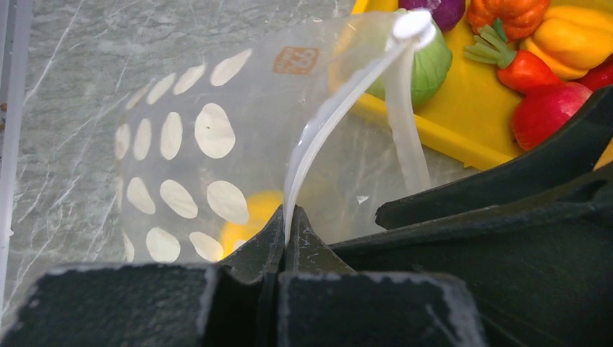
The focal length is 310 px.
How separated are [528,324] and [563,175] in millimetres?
84

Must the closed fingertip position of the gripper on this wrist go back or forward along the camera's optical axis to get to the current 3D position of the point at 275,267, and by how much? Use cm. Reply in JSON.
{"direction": "back", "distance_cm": 7.1}

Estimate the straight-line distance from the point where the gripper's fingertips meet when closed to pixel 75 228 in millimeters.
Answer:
278

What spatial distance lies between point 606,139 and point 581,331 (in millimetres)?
91

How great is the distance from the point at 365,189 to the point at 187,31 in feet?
0.899

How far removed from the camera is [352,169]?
0.351 metres

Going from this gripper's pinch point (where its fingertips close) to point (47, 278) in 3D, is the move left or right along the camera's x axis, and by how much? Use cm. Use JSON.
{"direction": "left", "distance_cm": 2.2}

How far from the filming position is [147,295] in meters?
0.032

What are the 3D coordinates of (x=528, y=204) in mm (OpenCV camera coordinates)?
(55, 7, 77)

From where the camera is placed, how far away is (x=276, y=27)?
1.224ft

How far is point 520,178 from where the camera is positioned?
13.9 centimetres

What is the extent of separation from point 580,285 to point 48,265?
0.395 meters

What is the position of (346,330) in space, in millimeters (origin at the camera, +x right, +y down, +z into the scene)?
(4, 15, 30)

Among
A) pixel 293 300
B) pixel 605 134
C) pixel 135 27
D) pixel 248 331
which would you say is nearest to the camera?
pixel 293 300

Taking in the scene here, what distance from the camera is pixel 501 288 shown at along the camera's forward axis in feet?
0.270

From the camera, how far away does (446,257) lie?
0.293 feet

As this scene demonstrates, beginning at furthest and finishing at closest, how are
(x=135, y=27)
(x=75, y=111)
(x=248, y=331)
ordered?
(x=135, y=27) → (x=75, y=111) → (x=248, y=331)

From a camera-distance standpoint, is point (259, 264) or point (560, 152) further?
point (560, 152)

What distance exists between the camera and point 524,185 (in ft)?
0.457

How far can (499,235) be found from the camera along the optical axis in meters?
0.081

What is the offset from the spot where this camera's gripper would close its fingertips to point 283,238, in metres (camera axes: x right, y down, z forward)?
(-0.001, 0.003, -0.049)

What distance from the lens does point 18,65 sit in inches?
13.22

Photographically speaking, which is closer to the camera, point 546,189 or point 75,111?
point 546,189

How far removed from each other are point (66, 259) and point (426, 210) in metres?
0.337

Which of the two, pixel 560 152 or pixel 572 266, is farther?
pixel 560 152

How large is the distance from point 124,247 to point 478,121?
1.383 feet

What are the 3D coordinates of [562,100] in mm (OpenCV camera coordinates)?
(260, -77, 313)
